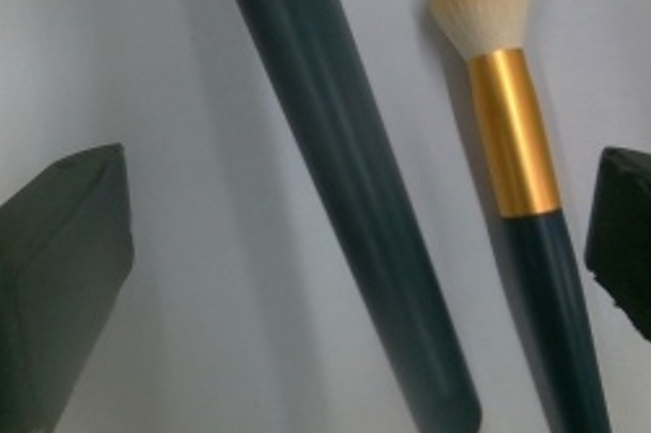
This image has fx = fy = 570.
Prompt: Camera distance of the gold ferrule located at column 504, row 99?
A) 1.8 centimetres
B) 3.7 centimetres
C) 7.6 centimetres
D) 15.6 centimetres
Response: D

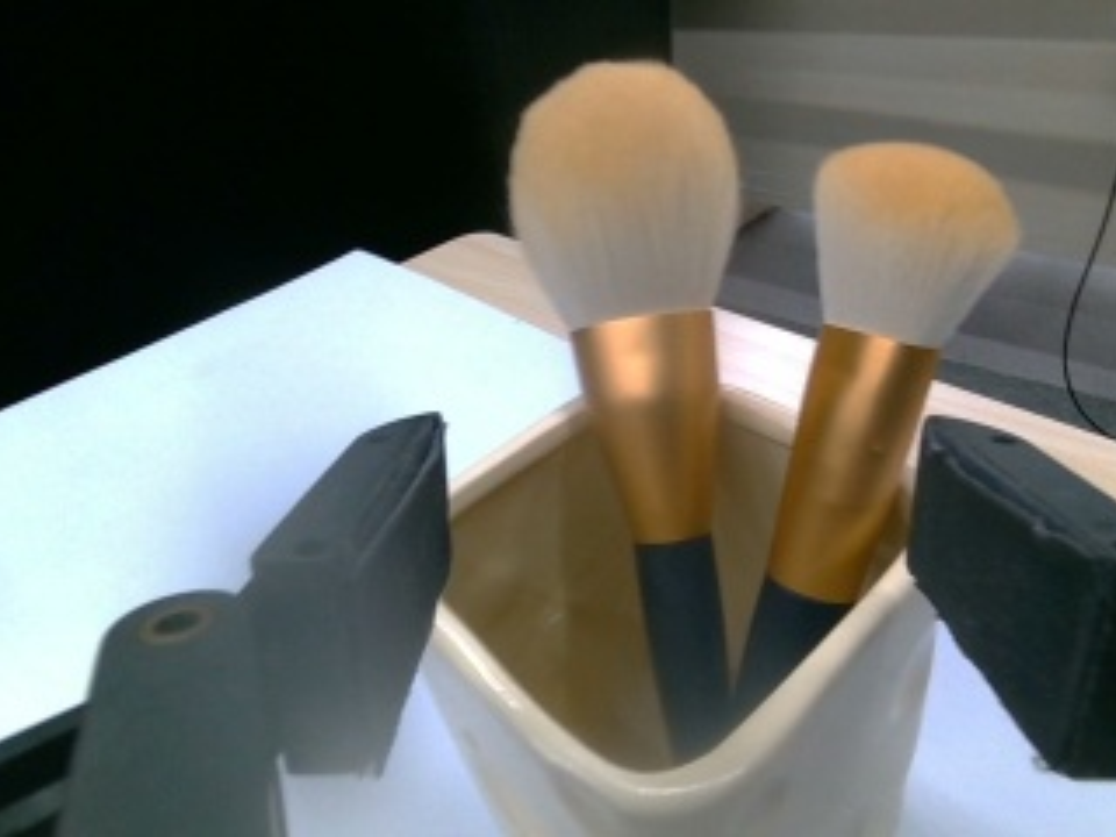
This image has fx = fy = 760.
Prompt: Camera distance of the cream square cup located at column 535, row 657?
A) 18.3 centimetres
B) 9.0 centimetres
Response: A

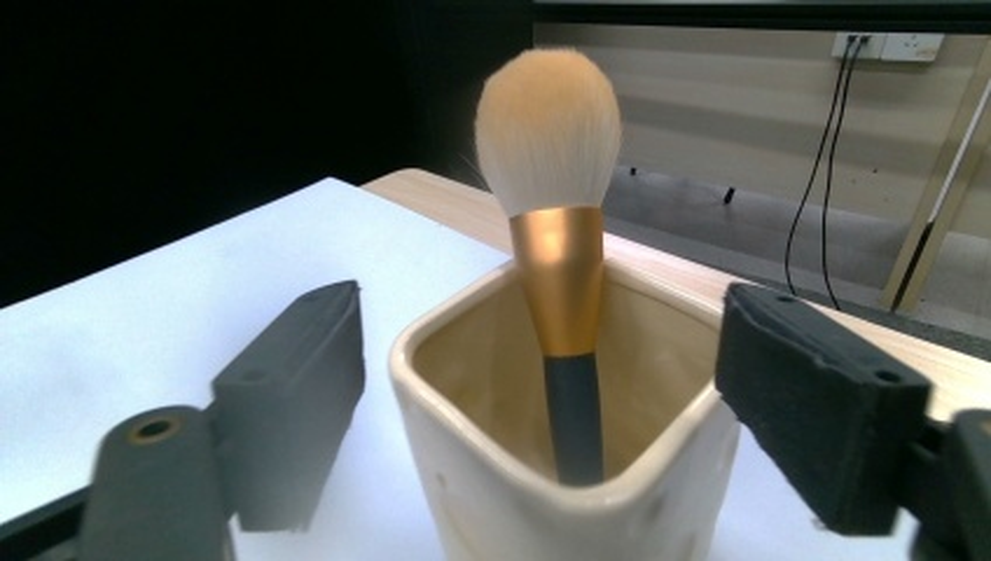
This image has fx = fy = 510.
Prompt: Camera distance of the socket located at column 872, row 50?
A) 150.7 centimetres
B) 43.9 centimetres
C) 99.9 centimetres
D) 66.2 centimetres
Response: C

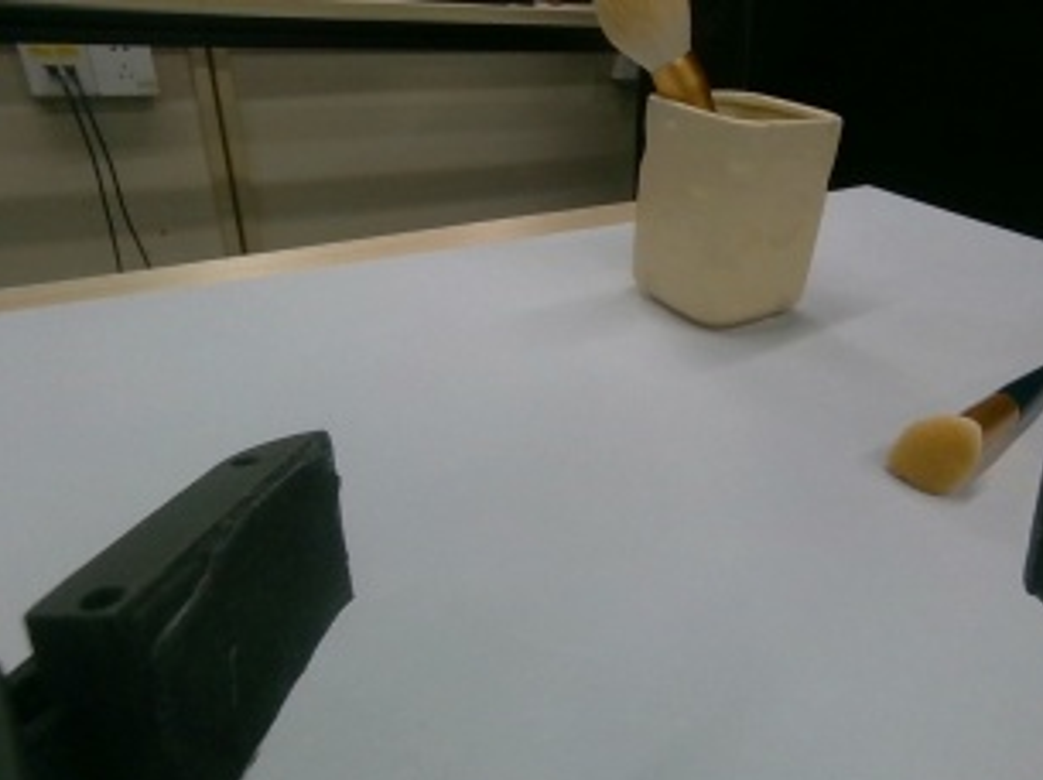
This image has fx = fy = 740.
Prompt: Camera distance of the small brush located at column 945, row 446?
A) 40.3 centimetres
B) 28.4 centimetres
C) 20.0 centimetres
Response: B

